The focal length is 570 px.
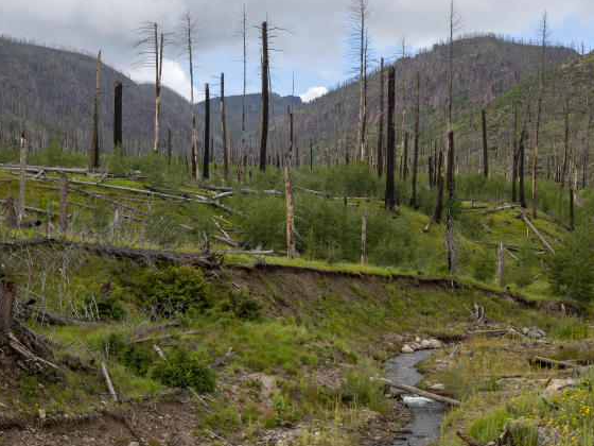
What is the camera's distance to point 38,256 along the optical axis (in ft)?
58.6

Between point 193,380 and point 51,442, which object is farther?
point 193,380

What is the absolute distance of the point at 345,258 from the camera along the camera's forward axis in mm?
33732

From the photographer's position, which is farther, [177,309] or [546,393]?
[177,309]

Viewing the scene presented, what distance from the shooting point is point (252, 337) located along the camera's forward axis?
743 inches

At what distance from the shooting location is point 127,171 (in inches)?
1511

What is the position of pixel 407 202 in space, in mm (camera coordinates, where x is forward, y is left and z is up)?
(53374, -10359, 1859)

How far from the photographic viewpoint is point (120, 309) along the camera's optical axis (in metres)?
17.4

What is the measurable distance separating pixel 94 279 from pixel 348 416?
9380mm

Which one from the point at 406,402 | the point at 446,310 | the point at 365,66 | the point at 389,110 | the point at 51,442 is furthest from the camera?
the point at 365,66

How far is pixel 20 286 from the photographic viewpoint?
53.7 feet

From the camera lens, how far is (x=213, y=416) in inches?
556

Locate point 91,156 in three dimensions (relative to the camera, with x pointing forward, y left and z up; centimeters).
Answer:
(4145, 1476, 470)

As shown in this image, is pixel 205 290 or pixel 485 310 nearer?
pixel 205 290

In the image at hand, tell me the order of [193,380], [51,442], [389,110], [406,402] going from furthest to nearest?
[389,110] > [406,402] > [193,380] > [51,442]

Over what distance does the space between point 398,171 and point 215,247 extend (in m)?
49.8

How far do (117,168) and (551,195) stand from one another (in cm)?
5193

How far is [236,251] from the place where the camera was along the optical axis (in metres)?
25.4

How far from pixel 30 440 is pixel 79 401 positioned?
1.57 m

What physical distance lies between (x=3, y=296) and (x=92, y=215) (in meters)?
16.1

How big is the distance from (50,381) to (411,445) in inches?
347

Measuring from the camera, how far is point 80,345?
14.0 m

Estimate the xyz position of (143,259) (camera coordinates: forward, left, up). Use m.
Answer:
(20.07, 5.42, -1.32)
